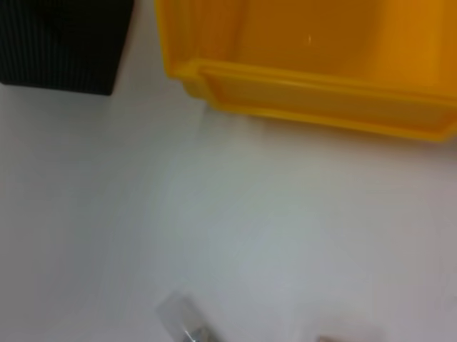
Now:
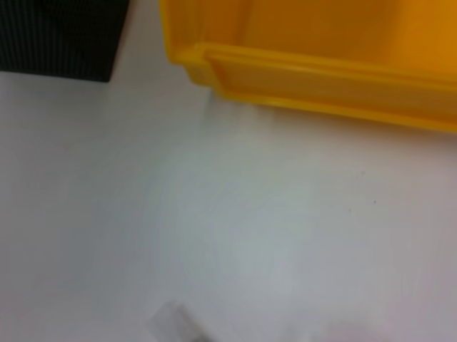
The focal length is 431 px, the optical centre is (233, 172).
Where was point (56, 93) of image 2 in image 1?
[58, 105]
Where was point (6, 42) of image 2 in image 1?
[13, 57]
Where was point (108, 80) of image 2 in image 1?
[110, 93]
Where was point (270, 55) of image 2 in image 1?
[261, 69]
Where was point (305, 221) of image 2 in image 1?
[296, 226]
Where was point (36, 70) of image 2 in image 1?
[40, 83]
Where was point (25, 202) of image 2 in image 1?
[29, 209]
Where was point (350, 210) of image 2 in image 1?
[338, 214]
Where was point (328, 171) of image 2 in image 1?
[318, 178]
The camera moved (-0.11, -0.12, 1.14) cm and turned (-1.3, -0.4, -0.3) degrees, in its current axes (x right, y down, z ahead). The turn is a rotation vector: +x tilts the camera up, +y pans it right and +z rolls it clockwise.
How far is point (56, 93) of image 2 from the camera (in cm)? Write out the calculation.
Match in image 1: (58, 105)
Lens distortion: small
With the camera's turn undone = (58, 105) rotated by (1.3, 0.4, 0.3) degrees = (61, 94)
Parallax in x = 61 - 56 = 5 px, too small to triangulate
Depth ≈ 23.6 cm
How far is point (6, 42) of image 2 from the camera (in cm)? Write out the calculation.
Match in image 1: (13, 57)
Lens distortion: small
With the camera's turn undone = (13, 57) rotated by (1.3, 0.4, 0.3) degrees = (16, 46)
Parallax in x = 16 - 6 = 10 px
Pixels from centre = 16 - 233 = -217 px
Depth = (focal length · move right - pixels from centre · move ahead) / parallax = (431 · (-0.11) - (-217) · 1.14) / 10 = (-47.41 - (-247.38)) / 10 = 199.97 / 10 = 20.0 cm
